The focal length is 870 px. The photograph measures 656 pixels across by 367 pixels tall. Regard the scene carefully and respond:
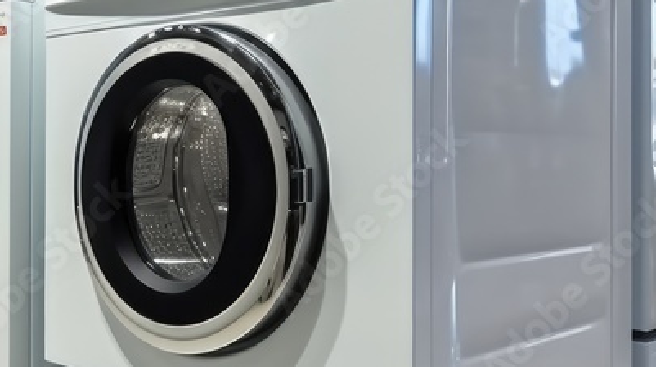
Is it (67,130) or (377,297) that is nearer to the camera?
(377,297)

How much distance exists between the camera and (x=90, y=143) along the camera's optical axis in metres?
1.72

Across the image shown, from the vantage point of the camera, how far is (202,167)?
69.1 inches

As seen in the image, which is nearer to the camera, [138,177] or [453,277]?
[453,277]

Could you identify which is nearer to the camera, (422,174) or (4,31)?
(422,174)

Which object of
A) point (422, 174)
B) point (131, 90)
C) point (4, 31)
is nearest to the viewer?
point (422, 174)

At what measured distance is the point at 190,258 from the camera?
1752 mm

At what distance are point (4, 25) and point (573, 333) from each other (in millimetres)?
1419

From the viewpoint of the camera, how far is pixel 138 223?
1.73 metres

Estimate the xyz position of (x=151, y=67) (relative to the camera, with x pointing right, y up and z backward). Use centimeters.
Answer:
(-33, 22, -160)

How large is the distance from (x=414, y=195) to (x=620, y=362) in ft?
2.64

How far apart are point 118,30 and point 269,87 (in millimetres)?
470

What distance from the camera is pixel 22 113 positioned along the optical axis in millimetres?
2031

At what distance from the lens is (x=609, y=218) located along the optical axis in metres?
1.87

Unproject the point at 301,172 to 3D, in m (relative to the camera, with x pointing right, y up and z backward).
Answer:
(-0.05, 0.02, -1.39)

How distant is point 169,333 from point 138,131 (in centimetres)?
43

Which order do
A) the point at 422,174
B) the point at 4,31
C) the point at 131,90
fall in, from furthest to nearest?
the point at 4,31 > the point at 131,90 > the point at 422,174

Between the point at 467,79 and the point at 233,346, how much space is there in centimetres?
59

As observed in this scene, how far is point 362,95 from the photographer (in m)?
1.37

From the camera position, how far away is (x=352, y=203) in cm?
139

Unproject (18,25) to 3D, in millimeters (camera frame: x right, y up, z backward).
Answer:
(-744, 382, -2015)

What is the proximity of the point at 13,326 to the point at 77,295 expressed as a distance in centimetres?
32

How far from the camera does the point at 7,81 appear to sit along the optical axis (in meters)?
2.00
